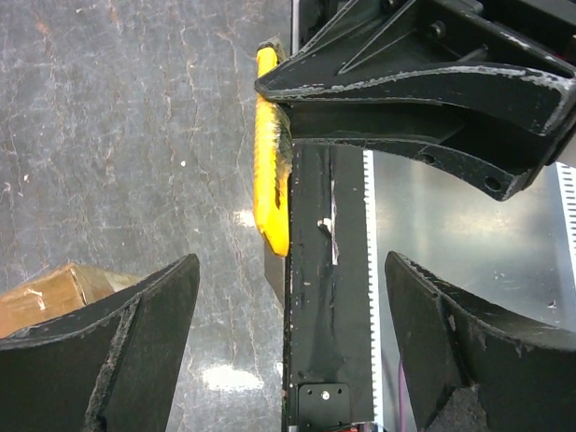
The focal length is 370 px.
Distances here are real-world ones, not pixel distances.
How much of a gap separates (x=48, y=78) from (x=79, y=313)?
0.561 m

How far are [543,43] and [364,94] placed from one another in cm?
6.8

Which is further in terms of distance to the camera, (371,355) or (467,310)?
(371,355)

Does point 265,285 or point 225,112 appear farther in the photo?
point 225,112

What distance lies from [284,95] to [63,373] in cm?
13.1

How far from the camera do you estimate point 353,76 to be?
157 mm

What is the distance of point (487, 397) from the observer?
0.255 feet

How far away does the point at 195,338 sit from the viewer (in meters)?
0.478

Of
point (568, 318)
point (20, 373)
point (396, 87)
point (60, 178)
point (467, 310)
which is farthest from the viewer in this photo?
point (568, 318)

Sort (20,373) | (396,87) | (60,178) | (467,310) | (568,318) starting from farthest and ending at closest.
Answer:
1. (568,318)
2. (60,178)
3. (396,87)
4. (467,310)
5. (20,373)

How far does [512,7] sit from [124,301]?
0.561 ft

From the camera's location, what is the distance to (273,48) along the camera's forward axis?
186 mm

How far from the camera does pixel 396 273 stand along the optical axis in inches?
5.30

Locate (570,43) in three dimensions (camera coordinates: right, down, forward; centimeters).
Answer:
(9.8, -6.0, 12.4)

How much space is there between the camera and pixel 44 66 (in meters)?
0.525

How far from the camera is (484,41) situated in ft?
0.448

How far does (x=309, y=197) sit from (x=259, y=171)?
39.4 cm

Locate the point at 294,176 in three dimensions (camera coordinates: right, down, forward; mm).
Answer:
(10, -58, 545)

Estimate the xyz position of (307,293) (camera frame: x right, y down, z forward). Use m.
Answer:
(0.027, 0.108, 0.511)

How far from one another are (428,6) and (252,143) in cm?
41.5

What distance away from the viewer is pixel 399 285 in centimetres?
13.1

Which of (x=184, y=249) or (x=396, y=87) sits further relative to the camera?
(x=184, y=249)

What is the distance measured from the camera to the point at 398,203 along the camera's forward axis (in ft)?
1.840
